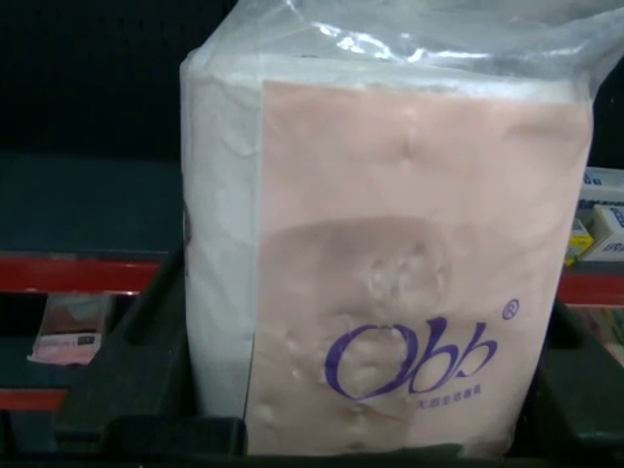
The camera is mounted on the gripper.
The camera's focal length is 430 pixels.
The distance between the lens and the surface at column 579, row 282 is 45 centimeters.
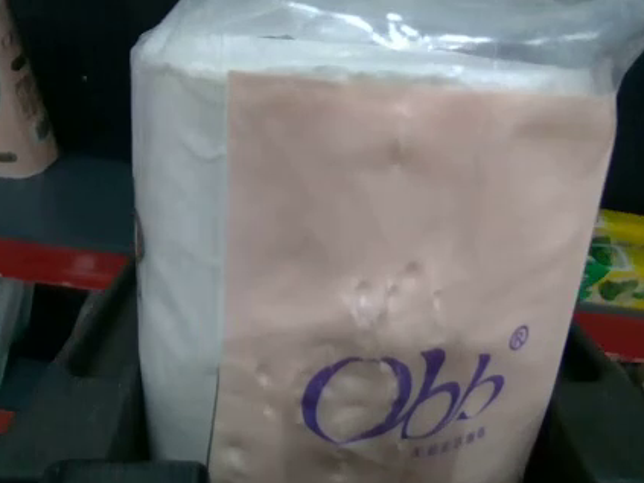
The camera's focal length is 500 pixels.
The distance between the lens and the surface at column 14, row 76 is 47 centimeters.
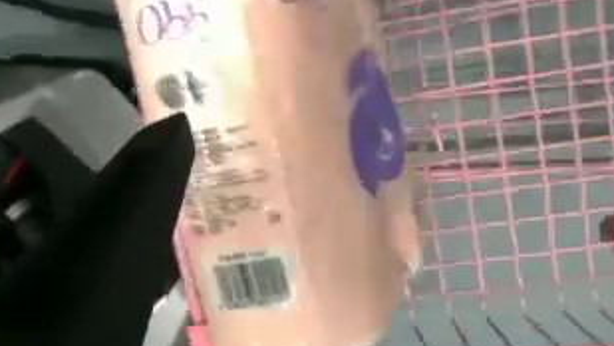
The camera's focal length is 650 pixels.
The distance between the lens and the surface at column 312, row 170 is 29 centimeters.
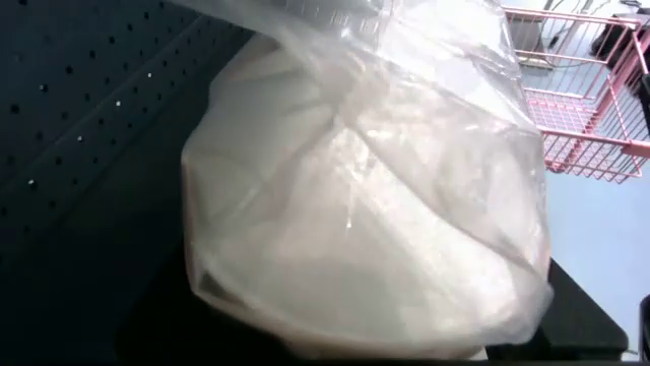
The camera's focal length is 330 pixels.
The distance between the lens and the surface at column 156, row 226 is 28 centimeters.
